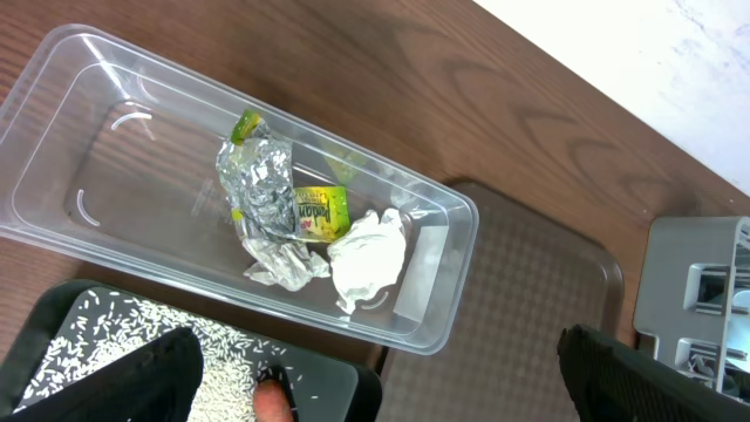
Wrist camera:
Q1. Pushing the white tissue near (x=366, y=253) in a straight line until it touches the silver foil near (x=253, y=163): which way does the white tissue travel in the camera's view, right or left?
A1. left

Q2. Would the silver foil be left of centre in a horizontally flipped copy of this image?
A2. no

Q3. Moving your eyes upward from the bottom of the picture, which do you hit first: the white tissue or the silver foil?
A3. the white tissue

